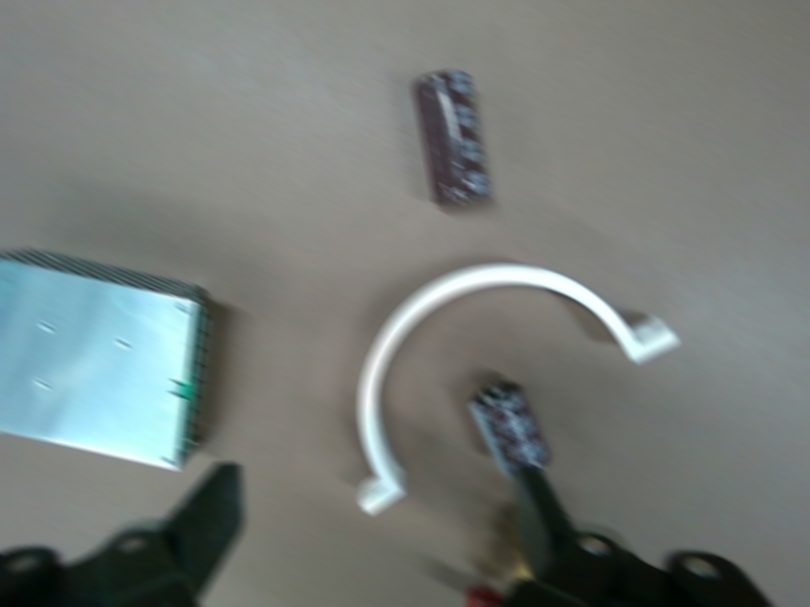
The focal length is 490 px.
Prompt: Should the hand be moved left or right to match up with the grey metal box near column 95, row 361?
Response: left

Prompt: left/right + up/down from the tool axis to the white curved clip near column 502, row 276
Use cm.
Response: right by 6.0 cm / up by 7.1 cm

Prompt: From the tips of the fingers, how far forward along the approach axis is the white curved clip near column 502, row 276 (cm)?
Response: 10.5 cm

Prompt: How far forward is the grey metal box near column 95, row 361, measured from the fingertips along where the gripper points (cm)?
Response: 9.9 cm

